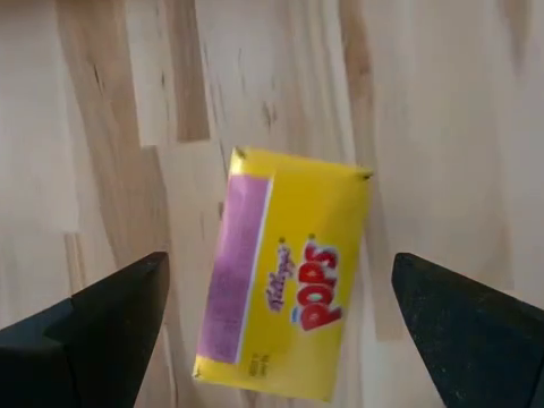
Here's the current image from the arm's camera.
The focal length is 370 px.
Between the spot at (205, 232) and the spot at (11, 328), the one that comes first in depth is the spot at (11, 328).
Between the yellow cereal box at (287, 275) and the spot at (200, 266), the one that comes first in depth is the yellow cereal box at (287, 275).
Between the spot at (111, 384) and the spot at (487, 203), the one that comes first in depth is the spot at (111, 384).
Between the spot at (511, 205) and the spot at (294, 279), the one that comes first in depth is the spot at (294, 279).
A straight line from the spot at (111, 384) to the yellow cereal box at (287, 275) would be six centimetres long.
